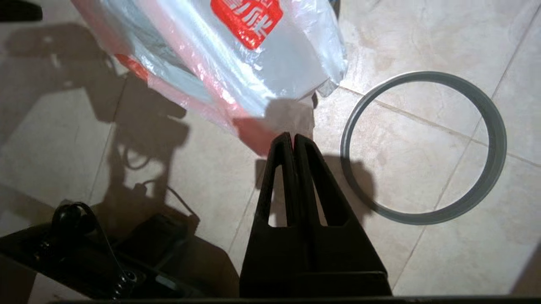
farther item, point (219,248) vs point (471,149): Point (219,248)
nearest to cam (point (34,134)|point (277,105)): Point (277,105)
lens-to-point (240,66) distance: 15.8 centimeters
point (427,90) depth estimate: 45.0 centimeters
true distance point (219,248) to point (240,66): 44.9 centimeters
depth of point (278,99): 17.0 centimeters
